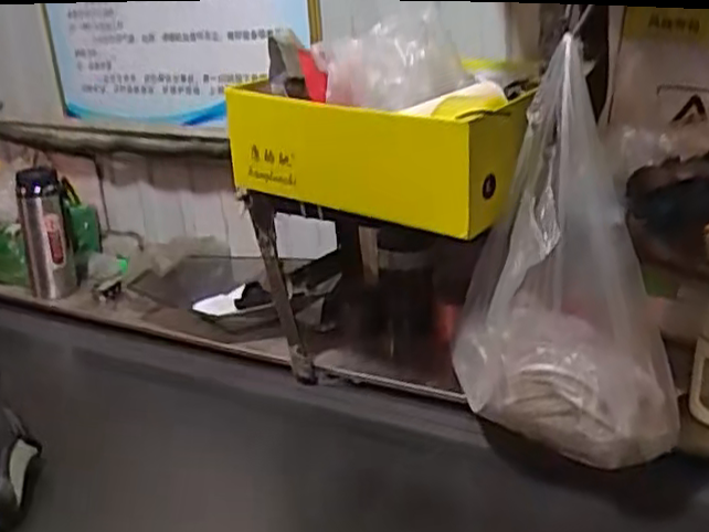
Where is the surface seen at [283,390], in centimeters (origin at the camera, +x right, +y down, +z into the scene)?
(-9.9, 17.2, 104.7)

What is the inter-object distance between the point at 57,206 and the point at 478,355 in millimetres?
820

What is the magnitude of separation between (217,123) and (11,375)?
0.559 meters

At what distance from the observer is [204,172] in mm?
1270

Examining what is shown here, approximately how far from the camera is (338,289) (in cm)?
123.8

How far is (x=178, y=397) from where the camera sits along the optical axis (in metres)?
1.102

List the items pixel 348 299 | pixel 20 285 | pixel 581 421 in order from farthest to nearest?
1. pixel 20 285
2. pixel 348 299
3. pixel 581 421

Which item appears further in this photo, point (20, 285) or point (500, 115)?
point (20, 285)

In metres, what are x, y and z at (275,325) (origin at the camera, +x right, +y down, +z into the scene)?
(-0.117, 0.088, 1.121)

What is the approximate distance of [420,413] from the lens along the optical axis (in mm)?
980

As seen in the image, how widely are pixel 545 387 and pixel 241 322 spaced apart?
55.3 centimetres

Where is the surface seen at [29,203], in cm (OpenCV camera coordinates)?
(-54.8, -10.5, 127.1)

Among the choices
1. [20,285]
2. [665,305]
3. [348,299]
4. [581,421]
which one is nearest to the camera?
[581,421]

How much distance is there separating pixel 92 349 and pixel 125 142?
39.3cm

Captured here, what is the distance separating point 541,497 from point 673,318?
14.97 inches

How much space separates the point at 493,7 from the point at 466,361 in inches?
18.91

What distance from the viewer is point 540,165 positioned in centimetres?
72.7

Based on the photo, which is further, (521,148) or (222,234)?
(222,234)

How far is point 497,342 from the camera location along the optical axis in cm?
77.7

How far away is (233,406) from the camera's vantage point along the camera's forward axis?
105.7cm

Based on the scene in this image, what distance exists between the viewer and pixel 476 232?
0.797 metres

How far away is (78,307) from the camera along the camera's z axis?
1.279 m

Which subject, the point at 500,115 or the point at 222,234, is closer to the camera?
the point at 500,115
